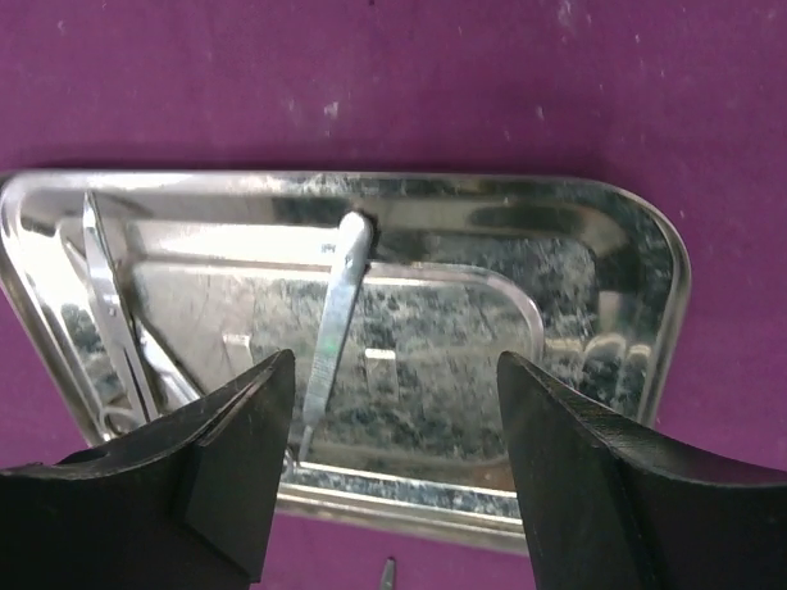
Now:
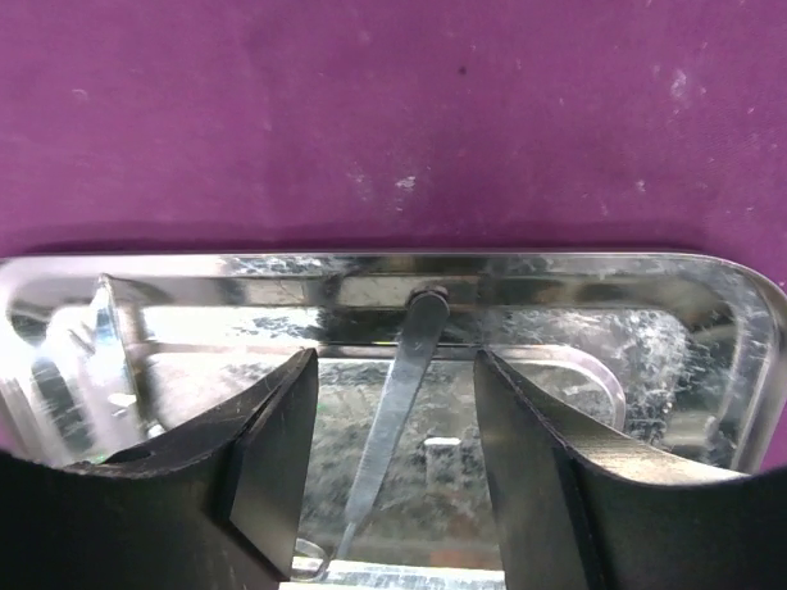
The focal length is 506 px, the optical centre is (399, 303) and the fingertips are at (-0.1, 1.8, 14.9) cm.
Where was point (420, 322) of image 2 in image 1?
[351, 242]
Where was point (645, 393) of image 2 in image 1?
[561, 318]
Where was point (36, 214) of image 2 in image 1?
[35, 135]
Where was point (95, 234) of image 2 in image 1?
[83, 154]
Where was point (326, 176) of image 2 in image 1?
[263, 102]
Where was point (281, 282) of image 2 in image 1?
[232, 202]
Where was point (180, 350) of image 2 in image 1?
[158, 260]
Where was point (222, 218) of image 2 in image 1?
[181, 139]
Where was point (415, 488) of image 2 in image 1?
[361, 396]
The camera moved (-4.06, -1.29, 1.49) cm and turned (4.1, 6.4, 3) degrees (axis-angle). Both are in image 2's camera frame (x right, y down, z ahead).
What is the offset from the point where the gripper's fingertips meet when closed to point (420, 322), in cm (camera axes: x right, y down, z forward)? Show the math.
In image 1: (351, 242)
Lens distortion: small
Without the rotation = (351, 242) rotated by (-4.1, -6.4, -3) degrees = (291, 282)
Parallax in x = 291 - 420 = -129 px
Pixels from centre = 291 - 399 = -108 px
Depth = (focal length * move right - pixels from centre * move ahead) / parallax = (506 * (-4.06) - (-108) * 1.49) / (-129) = (-2054.36 - (-160.92)) / (-129) = -1893.44 / (-129) = 14.7 cm
Right of the camera = (x - centre x) * depth / focal length = (420 - 399) * 14.7 / 506 = 0.6 cm
Down from the camera = (y - centre y) * depth / focal length = (322 - 303) * 14.7 / 506 = 0.6 cm
Offset = (right, down, depth) - fingertips = (0.6, 0.6, 14.7) - (-0.1, 1.8, 14.9) = (0.7, -1.2, -0.2) cm
Would closing now pinch that exact spot? maybe
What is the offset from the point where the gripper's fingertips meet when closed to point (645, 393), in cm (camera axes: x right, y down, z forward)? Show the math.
In image 1: (561, 318)
Lens distortion: small
Without the rotation = (561, 318) rotated by (-4.1, -6.4, -3) degrees = (503, 347)
Parallax in x = 503 - 645 = -142 px
Pixels from centre = 503 - 399 = 104 px
Depth = (focal length * move right - pixels from centre * move ahead) / parallax = (506 * (-4.06) - 104 * 1.49) / (-142) = (-2054.36 - 154.96) / (-142) = -2209.32 / (-142) = 15.6 cm
Right of the camera = (x - centre x) * depth / focal length = (645 - 399) * 15.6 / 506 = 7.6 cm
Down from the camera = (y - centre y) * depth / focal length = (393 - 303) * 15.6 / 506 = 2.8 cm
Offset = (right, down, depth) - fingertips = (7.6, 2.8, 15.6) - (-0.1, 1.8, 14.9) = (7.7, 1.0, 0.7) cm
Would closing now pinch that exact spot? no
